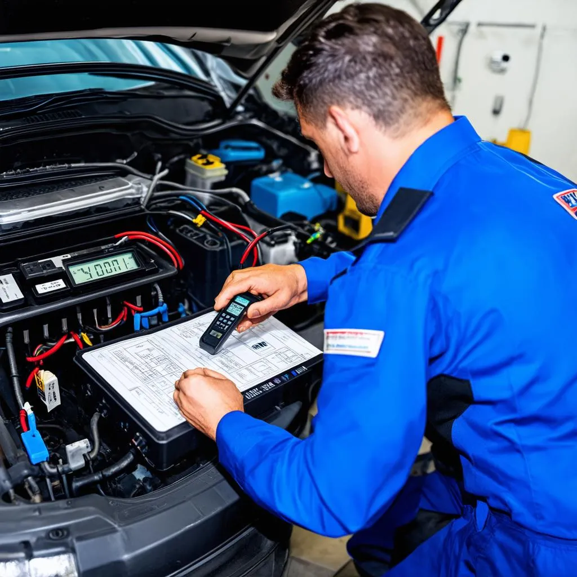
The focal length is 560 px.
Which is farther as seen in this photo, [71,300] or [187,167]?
[187,167]

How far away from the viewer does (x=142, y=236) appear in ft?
4.83

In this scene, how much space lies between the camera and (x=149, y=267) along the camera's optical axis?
4.57 feet

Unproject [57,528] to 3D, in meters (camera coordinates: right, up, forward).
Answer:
(-0.38, -0.40, 0.94)

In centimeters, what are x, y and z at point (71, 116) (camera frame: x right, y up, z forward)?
(-64, 51, 166)

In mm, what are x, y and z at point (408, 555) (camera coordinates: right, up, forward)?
(296, -660, 1396)

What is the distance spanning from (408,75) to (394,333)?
0.43 meters

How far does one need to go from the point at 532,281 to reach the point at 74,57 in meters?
1.62

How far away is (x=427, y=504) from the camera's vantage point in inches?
60.7

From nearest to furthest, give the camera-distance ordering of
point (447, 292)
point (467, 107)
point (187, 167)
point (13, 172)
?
point (447, 292) → point (13, 172) → point (187, 167) → point (467, 107)

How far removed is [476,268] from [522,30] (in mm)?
2585

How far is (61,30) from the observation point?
140 cm

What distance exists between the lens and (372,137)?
975 millimetres

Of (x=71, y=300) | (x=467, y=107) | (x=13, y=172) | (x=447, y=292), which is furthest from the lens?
(x=467, y=107)

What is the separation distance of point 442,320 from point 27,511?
2.48 ft

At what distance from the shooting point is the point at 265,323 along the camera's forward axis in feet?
4.70

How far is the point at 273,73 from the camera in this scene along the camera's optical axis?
2.99 meters

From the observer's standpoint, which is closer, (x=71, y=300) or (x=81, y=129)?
(x=71, y=300)

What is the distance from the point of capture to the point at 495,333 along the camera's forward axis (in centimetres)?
92

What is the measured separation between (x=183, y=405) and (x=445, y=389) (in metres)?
0.49

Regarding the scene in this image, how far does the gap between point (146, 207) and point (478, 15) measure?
7.95 ft

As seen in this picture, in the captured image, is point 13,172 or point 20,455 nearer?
point 20,455

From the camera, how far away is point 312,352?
1.34 meters
